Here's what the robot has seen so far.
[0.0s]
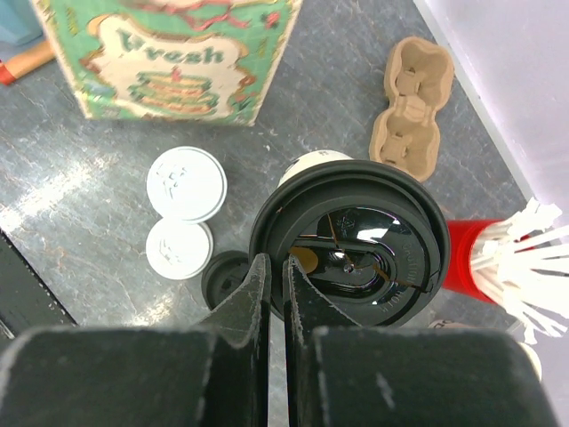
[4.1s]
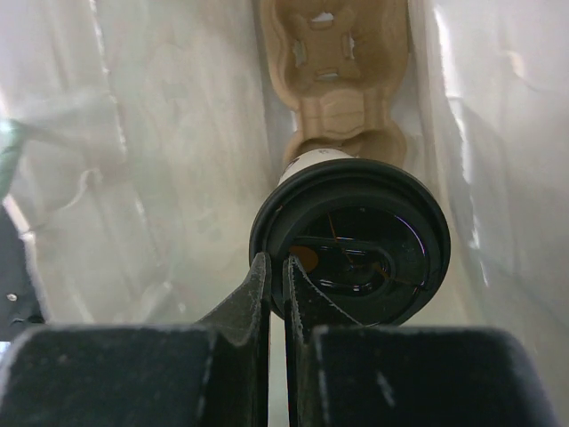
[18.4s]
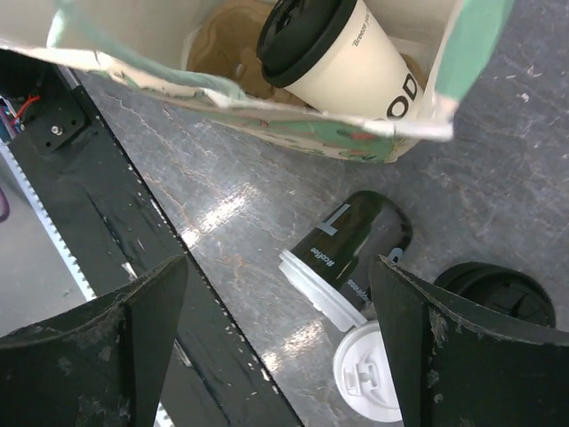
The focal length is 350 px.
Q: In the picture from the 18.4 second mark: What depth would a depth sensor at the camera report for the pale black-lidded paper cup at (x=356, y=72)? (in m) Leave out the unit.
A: 0.235
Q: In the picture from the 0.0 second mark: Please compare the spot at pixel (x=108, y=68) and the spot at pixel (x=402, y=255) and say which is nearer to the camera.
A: spot at pixel (x=402, y=255)
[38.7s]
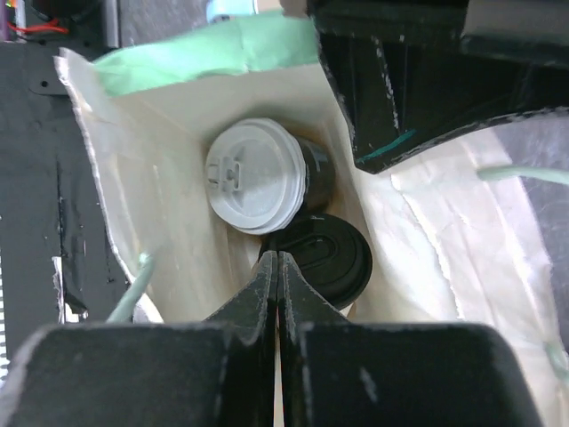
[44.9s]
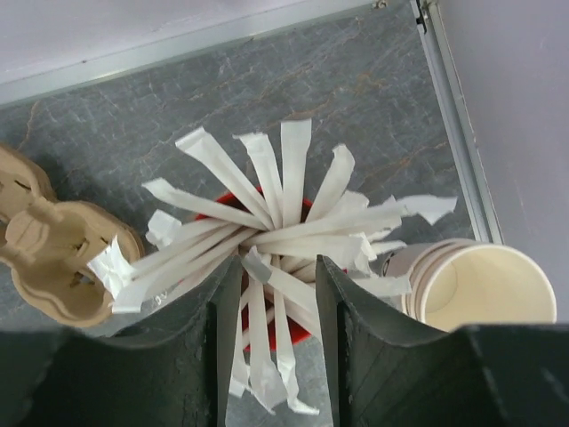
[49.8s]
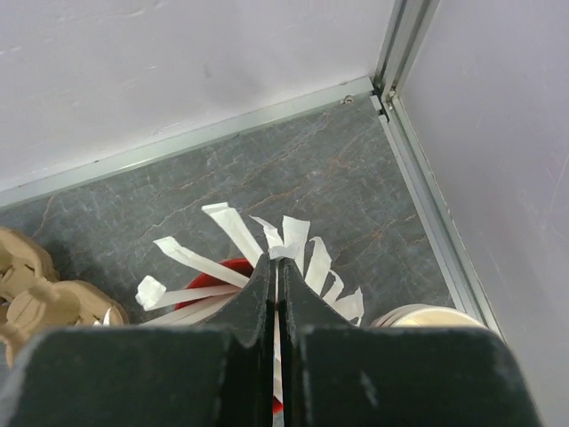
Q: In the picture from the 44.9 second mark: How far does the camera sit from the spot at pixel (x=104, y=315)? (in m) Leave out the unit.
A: 0.318
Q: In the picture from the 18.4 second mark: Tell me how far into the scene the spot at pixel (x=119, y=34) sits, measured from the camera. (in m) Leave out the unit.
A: 0.248
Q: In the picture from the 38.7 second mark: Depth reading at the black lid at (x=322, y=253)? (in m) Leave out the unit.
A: 0.259
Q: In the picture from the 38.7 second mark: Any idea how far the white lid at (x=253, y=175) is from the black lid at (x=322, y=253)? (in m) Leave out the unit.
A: 0.077
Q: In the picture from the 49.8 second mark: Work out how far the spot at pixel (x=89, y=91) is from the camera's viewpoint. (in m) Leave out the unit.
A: 0.344
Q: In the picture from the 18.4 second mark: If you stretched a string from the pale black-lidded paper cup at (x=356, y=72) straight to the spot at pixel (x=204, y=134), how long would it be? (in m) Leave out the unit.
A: 0.194
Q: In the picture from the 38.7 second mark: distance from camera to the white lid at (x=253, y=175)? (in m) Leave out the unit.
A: 0.260
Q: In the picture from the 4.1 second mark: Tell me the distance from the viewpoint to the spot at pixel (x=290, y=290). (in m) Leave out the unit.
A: 0.103
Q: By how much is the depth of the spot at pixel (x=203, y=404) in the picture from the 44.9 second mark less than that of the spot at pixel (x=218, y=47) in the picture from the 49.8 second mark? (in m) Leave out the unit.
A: 0.266
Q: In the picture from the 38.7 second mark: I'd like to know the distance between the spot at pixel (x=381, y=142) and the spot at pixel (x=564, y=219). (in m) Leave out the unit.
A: 0.442
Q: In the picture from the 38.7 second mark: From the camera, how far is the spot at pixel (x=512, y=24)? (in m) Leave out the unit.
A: 0.070
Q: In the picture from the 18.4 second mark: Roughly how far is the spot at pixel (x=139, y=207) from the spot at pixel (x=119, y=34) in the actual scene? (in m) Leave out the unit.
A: 0.187
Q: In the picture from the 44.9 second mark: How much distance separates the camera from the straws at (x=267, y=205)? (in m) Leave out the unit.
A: 0.212
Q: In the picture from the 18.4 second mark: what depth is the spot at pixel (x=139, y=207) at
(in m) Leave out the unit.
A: 0.382
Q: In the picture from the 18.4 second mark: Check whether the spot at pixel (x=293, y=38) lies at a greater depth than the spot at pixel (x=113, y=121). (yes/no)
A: no
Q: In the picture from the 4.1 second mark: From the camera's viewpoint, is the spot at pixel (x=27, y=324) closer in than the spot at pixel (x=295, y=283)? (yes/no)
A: no
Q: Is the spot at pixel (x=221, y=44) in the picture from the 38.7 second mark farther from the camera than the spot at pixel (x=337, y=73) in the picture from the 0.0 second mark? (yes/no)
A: no
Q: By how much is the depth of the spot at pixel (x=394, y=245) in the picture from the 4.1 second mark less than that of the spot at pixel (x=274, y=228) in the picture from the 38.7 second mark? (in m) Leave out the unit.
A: 0.107
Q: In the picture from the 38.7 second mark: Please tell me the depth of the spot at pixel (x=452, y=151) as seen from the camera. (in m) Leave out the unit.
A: 0.158
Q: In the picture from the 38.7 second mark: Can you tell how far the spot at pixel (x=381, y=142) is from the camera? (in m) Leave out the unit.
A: 0.148
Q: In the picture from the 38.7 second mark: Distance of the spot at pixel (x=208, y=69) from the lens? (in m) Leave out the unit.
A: 0.130
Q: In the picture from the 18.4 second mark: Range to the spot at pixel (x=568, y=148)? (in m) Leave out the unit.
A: 0.311
